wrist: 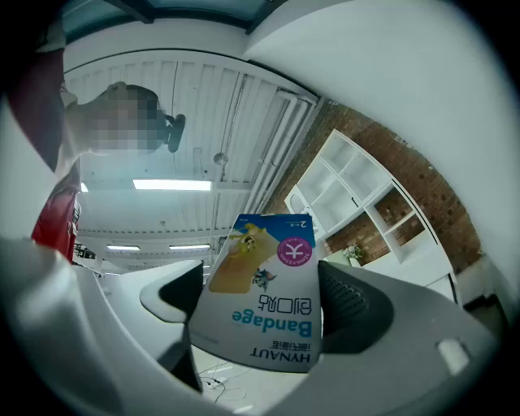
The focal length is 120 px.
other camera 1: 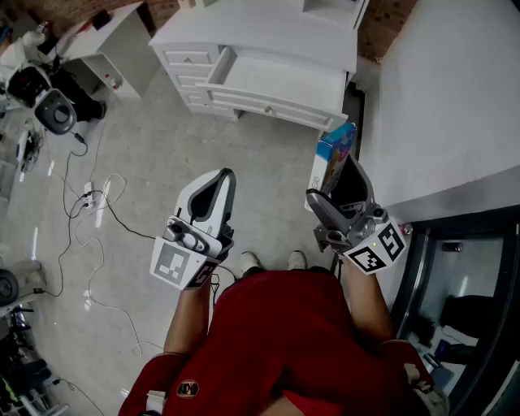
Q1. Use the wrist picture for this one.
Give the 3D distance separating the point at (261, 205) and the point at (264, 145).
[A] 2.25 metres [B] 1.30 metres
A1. [B] 1.30 metres

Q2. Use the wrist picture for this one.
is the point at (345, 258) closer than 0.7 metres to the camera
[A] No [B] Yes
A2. [A] No

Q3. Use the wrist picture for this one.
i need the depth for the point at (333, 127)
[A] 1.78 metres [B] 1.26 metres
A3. [B] 1.26 metres

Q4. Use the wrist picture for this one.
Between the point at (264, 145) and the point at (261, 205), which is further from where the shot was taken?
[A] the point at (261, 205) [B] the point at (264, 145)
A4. [A] the point at (261, 205)

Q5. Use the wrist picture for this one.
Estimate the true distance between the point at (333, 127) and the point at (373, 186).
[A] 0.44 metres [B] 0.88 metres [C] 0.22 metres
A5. [B] 0.88 metres

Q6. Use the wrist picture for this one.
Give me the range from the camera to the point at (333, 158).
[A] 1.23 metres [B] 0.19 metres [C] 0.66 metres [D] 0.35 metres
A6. [A] 1.23 metres

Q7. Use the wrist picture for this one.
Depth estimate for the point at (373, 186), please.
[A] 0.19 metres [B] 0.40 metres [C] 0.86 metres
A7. [C] 0.86 metres

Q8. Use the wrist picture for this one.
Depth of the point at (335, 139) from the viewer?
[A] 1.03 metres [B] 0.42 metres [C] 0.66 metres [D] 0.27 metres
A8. [A] 1.03 metres

